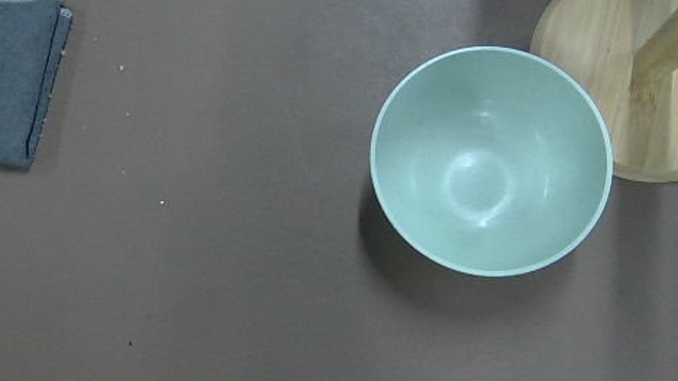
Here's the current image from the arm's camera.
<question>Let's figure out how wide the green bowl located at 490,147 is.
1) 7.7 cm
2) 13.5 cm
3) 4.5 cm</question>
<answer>2)</answer>
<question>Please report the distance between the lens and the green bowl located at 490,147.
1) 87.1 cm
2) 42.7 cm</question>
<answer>2)</answer>
